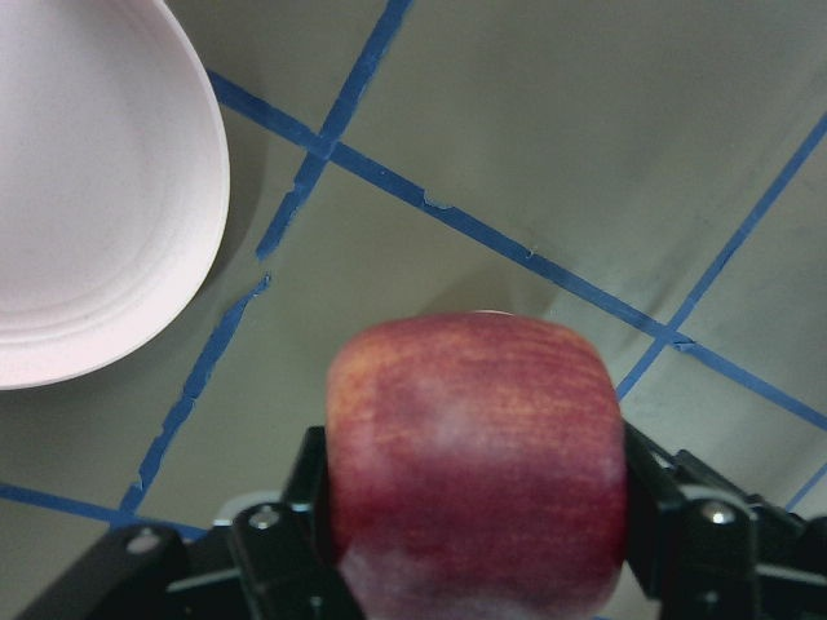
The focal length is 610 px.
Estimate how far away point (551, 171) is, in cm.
31.1
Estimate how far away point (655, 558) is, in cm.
11.5
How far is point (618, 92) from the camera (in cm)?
30.2
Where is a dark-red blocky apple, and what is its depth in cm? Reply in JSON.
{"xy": [478, 464], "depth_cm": 12.2}
